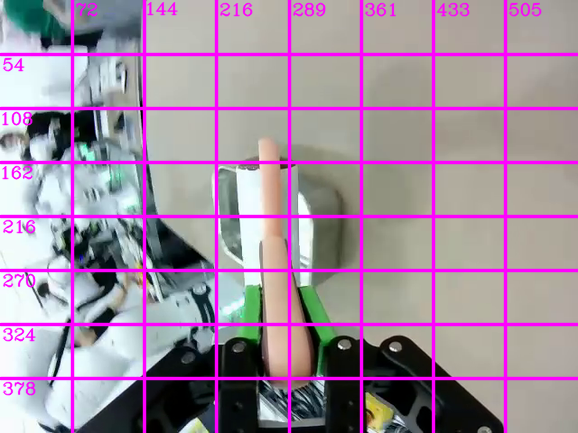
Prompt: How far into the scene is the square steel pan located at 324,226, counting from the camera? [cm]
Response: 32

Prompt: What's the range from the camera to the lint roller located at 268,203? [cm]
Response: 18

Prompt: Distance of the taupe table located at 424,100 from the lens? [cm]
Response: 23

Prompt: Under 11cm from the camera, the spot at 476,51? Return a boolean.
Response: false

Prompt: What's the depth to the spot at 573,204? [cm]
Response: 16

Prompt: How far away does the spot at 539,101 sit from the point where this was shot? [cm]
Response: 16

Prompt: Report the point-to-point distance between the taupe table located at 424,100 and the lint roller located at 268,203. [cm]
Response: 16

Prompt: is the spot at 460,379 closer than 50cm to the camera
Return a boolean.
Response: true

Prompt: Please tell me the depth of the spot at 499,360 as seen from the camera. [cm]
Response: 23

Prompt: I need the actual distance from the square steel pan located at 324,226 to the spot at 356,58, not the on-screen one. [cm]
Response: 16

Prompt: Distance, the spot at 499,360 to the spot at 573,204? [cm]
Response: 15

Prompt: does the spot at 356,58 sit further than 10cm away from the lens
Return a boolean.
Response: true

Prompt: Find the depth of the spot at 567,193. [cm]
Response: 16

